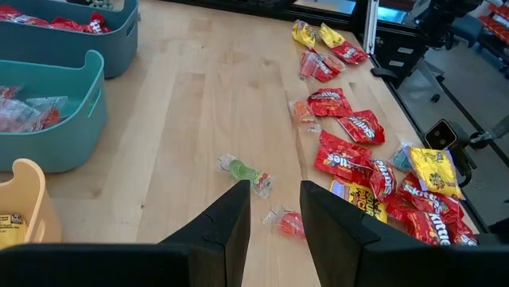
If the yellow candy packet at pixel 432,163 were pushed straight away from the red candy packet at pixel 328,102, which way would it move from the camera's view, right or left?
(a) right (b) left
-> (a)
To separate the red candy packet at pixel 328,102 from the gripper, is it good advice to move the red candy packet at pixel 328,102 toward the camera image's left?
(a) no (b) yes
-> (a)
